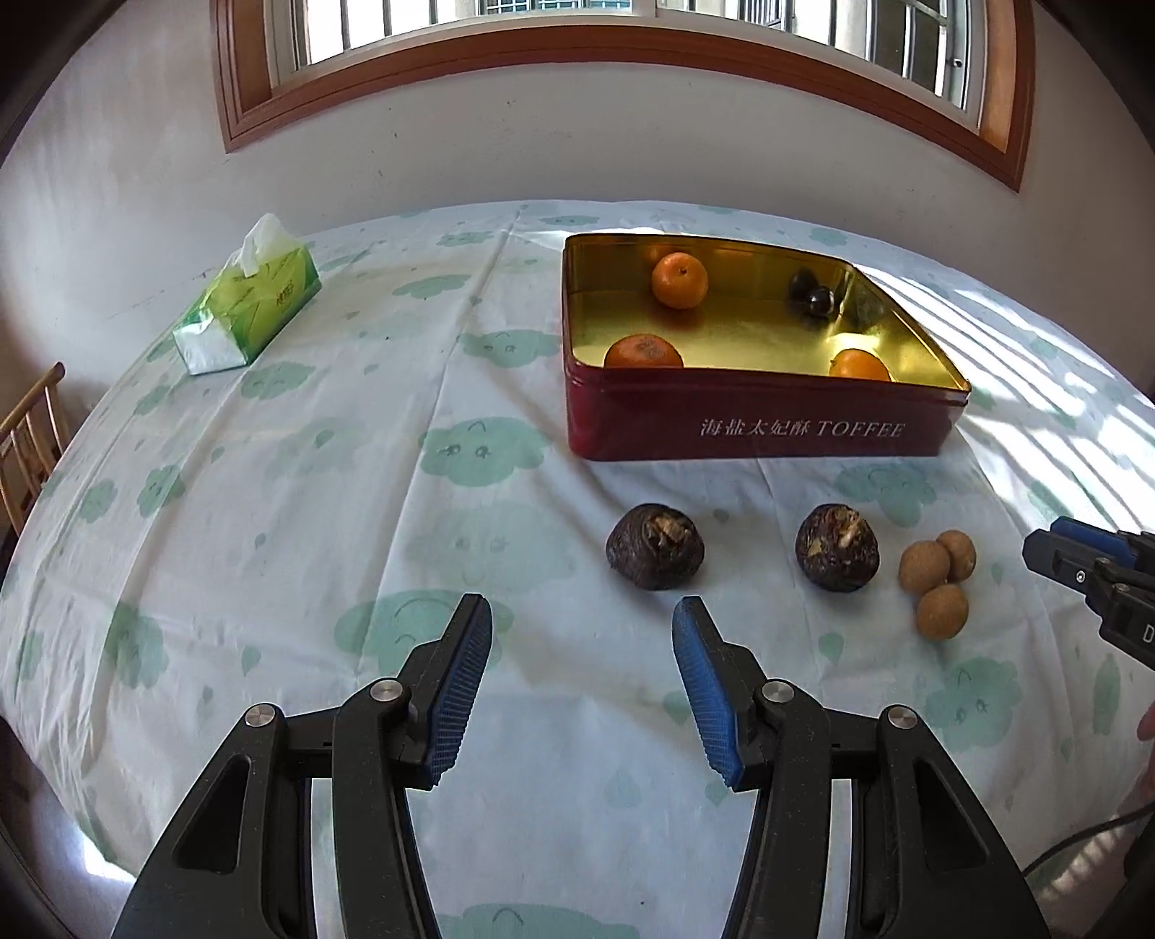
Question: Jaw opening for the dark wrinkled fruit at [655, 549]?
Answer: approx. 3.4 cm

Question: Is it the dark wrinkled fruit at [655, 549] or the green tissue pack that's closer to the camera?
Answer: the dark wrinkled fruit

